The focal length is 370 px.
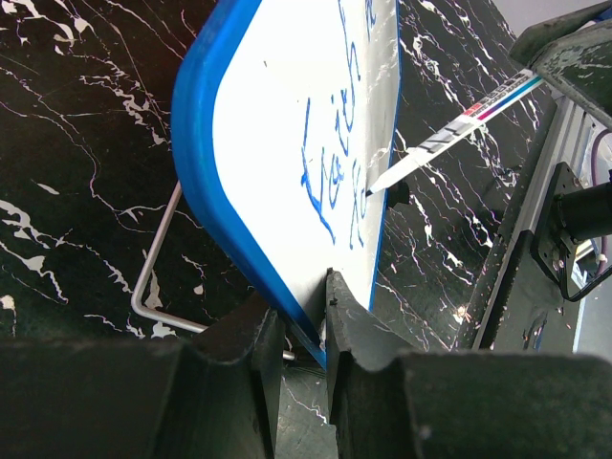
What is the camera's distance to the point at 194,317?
8.50 inches

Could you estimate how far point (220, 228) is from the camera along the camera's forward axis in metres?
0.073

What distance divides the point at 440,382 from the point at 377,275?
0.901 ft

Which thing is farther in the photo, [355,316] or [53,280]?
[53,280]

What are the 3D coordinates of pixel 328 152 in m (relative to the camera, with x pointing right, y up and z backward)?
(0.008, 0.029, -0.137)

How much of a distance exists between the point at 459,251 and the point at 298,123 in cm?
30.6

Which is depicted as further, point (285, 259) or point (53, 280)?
point (53, 280)

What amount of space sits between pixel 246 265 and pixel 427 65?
16.61 inches

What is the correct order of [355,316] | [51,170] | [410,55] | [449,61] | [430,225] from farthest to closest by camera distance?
[449,61]
[410,55]
[430,225]
[51,170]
[355,316]

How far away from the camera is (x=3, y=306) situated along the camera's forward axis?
171 mm

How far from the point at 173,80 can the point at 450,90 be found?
0.328m

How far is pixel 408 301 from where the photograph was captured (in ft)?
1.023

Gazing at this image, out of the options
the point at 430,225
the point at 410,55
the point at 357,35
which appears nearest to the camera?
the point at 357,35

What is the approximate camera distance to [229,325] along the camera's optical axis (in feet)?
0.283

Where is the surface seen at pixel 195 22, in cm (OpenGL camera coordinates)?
(-8.1, 15.3, -26.9)

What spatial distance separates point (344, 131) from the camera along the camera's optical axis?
15.8 cm

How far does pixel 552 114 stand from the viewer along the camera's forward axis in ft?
1.965

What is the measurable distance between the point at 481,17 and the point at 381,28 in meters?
0.421

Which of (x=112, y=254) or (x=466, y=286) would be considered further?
(x=466, y=286)

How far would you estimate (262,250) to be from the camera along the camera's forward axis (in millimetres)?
87

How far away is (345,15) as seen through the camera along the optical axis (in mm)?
150

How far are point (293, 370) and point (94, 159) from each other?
0.174 metres

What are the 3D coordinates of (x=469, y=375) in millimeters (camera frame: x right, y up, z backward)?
(13, -12, -31)
